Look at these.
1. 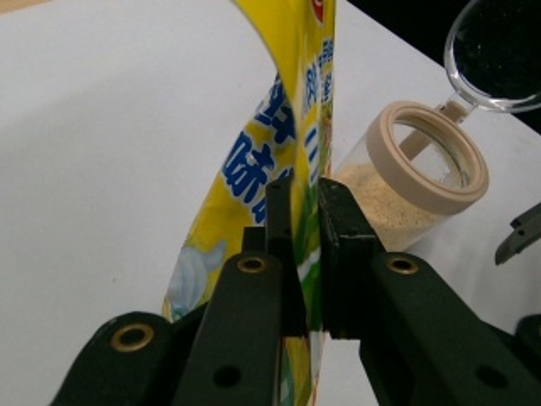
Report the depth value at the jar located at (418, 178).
205 mm.
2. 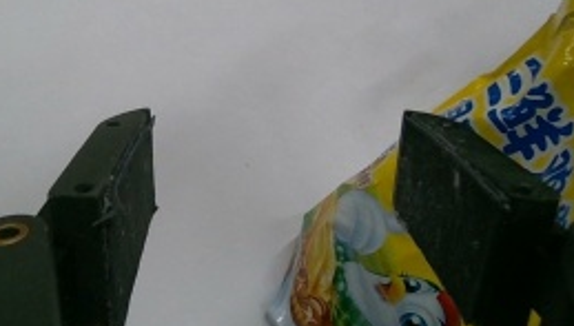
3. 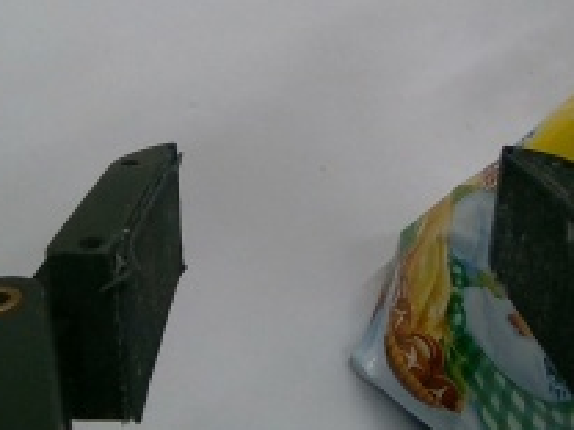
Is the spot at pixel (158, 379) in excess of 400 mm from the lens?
Nope.
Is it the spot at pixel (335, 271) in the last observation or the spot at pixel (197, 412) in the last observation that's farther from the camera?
The spot at pixel (335, 271) in the last observation.
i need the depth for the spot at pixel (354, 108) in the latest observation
300 mm.
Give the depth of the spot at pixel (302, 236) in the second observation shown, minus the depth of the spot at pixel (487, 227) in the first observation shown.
-104 mm.
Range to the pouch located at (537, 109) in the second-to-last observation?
165 mm.
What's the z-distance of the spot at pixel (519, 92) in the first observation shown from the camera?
233 mm.
